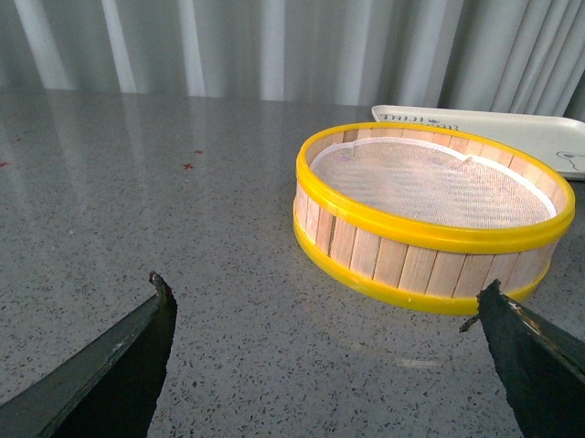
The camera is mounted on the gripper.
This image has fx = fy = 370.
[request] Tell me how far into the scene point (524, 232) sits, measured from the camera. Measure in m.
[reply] ~0.226 m
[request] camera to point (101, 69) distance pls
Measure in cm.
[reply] ~73.5 cm
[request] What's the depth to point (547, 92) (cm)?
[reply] ~71.1 cm
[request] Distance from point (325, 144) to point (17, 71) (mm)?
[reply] ~728 mm
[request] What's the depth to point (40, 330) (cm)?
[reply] ~22.4 cm
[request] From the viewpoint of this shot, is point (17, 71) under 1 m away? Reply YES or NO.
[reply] YES
